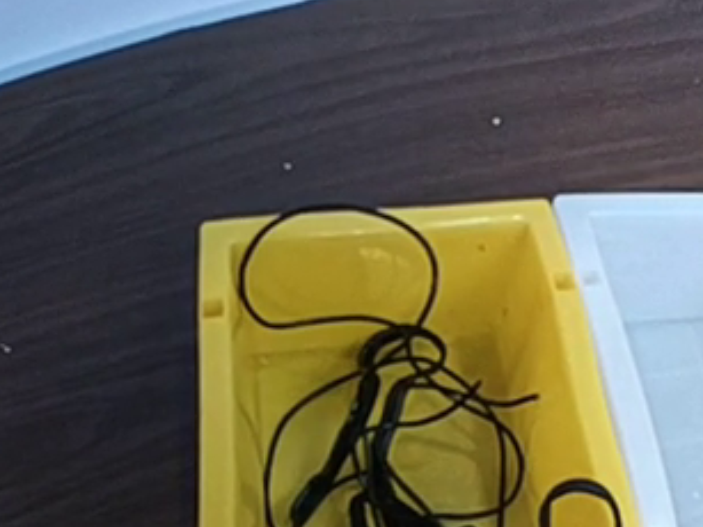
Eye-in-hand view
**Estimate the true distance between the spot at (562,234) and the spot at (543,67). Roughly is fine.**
20 centimetres

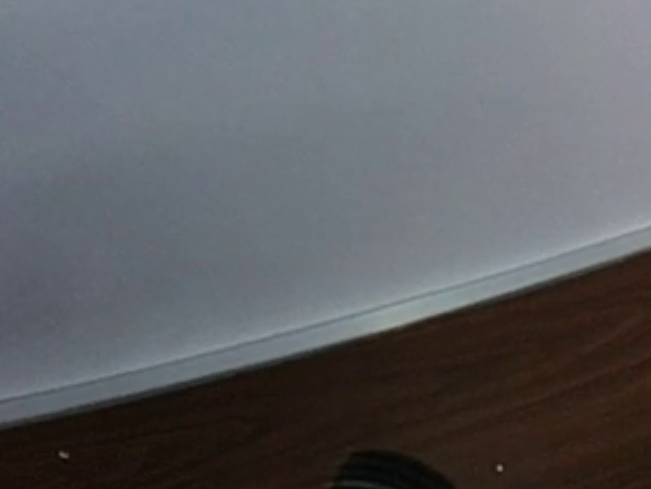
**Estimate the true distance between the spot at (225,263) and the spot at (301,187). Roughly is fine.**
8 centimetres

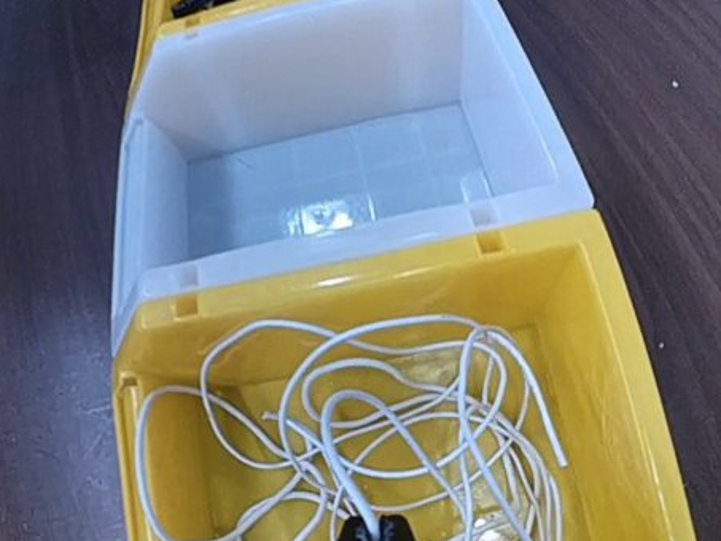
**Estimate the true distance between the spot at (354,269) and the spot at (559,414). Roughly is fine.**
10 centimetres

